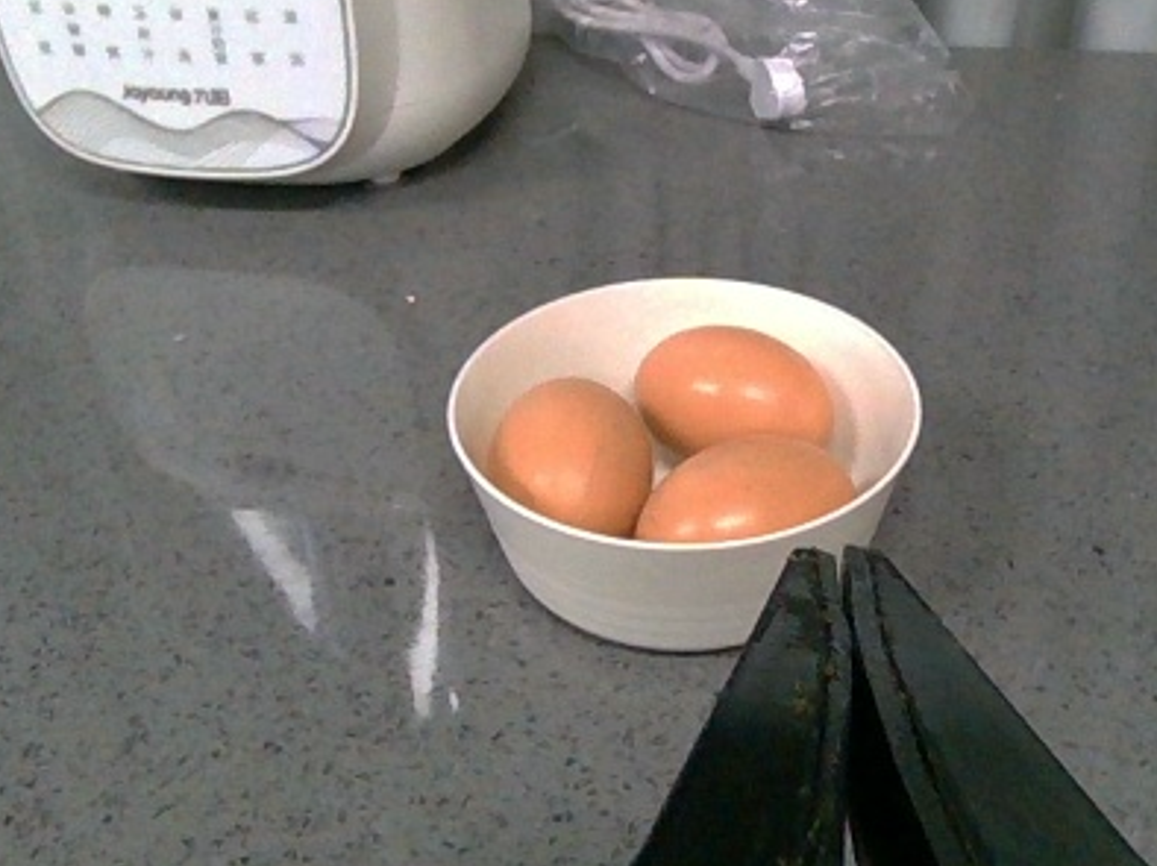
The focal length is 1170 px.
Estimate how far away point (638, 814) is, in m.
0.24
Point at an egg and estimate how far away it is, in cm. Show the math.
Location: (741, 488)
Edges: (642, 513), (838, 464)
Size in the image = √((838 − 642)² + (513 − 464)²) = 202 px
True size ≈ 4.9 cm
Distance = focal length × true size / size in the image = 1170 × 4.9 / 202 = 28.4 cm
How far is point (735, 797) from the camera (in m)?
0.07
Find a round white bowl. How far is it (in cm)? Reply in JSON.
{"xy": [629, 591], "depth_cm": 26.1}
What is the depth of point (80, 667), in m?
0.28
